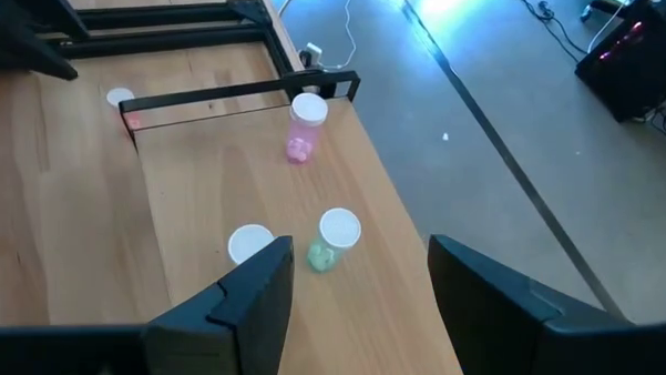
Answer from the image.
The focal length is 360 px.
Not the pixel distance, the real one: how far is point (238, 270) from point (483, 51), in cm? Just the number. 244.0
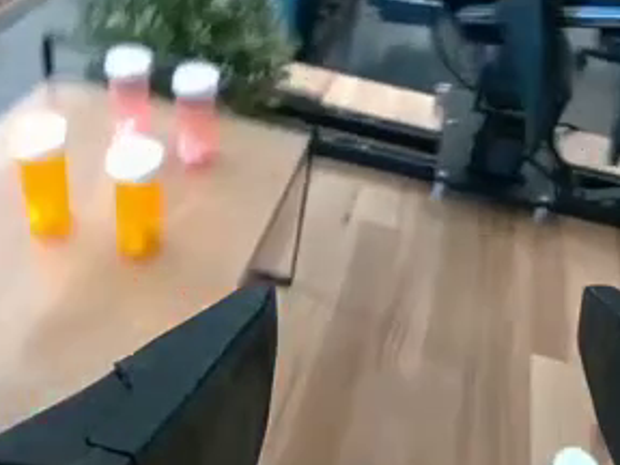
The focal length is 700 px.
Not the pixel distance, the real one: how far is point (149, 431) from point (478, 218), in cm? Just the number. 65.0
